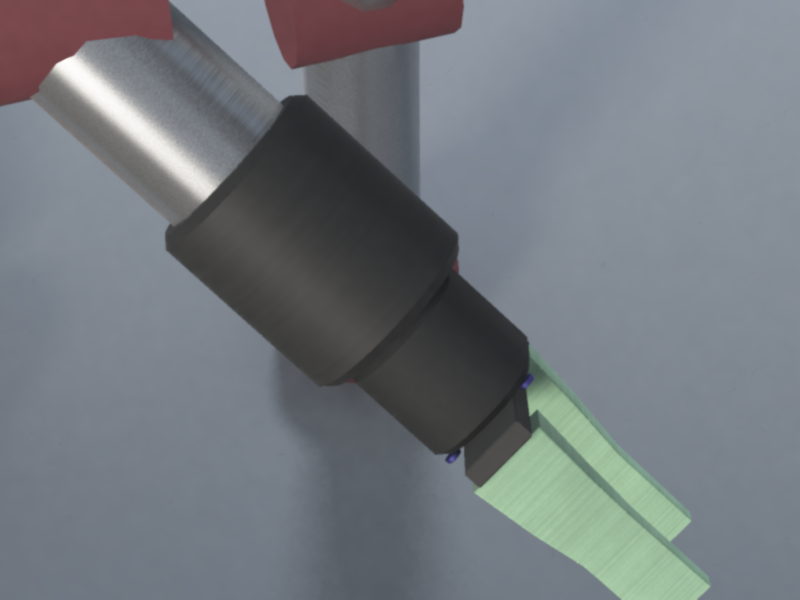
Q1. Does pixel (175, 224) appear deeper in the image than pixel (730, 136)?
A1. Nope.

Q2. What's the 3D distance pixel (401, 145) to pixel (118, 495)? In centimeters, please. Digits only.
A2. 18.3

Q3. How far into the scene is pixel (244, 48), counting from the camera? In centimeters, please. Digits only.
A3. 125.3

